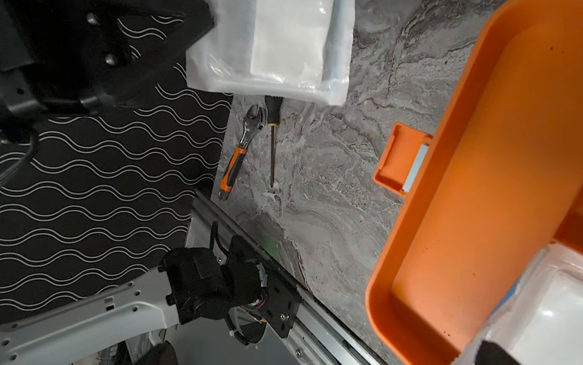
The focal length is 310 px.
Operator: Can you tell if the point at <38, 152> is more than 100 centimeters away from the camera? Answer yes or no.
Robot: No
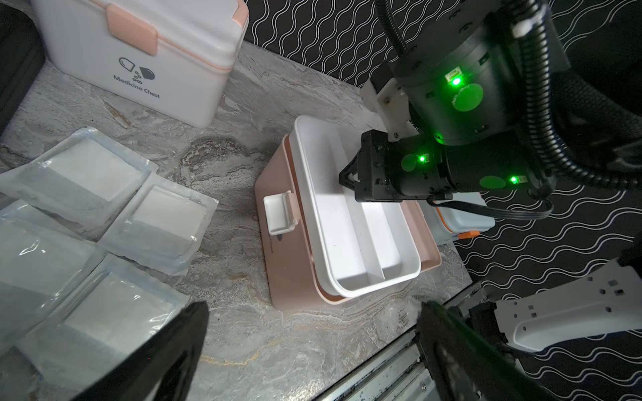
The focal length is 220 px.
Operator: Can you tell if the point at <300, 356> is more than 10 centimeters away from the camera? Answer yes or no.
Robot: Yes
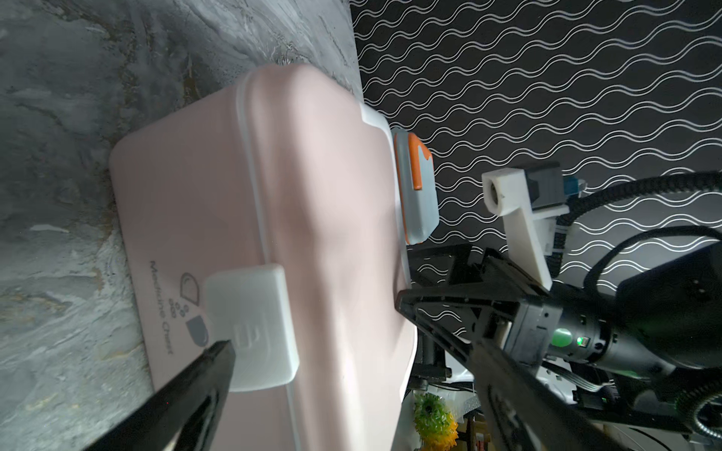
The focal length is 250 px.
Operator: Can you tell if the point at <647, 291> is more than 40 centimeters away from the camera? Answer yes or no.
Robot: No
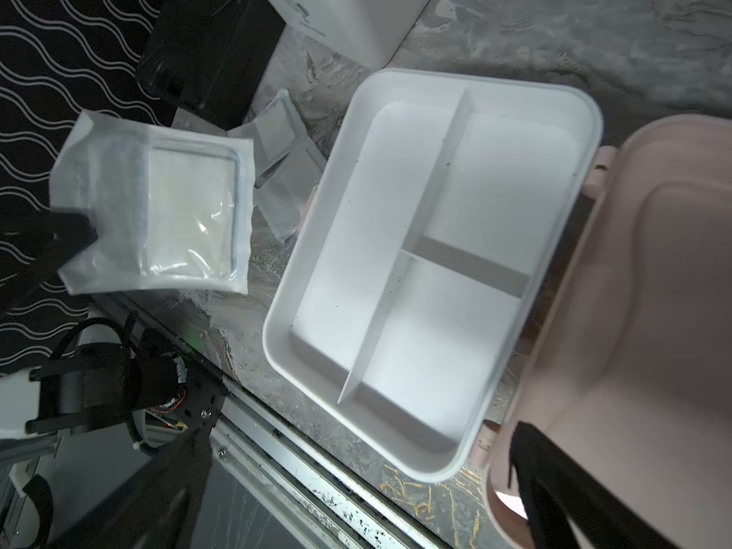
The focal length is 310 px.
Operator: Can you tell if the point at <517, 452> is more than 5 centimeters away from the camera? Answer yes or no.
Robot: Yes
